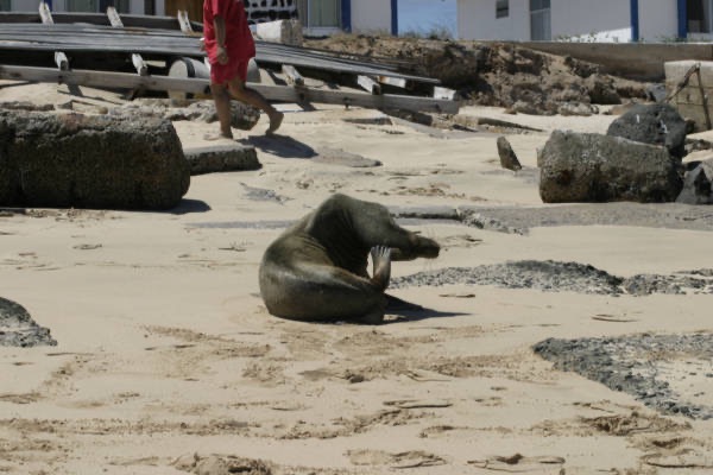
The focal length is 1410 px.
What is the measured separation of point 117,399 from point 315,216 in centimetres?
222

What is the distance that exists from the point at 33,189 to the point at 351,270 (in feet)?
15.2

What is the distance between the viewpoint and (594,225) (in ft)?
31.8

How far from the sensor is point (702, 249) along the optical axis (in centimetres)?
850

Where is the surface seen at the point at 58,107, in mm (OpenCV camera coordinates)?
(-3262, -1426, 15500)

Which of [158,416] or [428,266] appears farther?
[428,266]

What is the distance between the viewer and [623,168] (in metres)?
11.3

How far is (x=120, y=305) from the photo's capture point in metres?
6.14

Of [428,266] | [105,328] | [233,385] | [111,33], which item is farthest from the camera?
[111,33]

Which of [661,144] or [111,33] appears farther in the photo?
[111,33]

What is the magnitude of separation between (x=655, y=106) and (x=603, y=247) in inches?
230

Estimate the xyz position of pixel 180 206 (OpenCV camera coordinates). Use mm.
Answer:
(-1343, -240, 10766)

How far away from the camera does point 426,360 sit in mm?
5031

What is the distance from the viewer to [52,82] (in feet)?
56.3

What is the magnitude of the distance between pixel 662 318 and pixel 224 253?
2.95 metres

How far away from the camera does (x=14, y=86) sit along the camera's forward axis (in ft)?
55.6

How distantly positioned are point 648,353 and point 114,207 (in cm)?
616

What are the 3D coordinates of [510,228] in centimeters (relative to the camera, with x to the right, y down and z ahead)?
(101, -6, 926)

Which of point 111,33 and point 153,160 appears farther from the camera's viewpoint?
point 111,33

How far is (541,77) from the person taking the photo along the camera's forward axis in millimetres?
25969

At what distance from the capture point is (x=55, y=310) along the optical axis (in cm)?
586

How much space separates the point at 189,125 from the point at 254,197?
3.95 meters

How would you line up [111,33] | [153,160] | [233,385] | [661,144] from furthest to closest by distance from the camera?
1. [111,33]
2. [661,144]
3. [153,160]
4. [233,385]
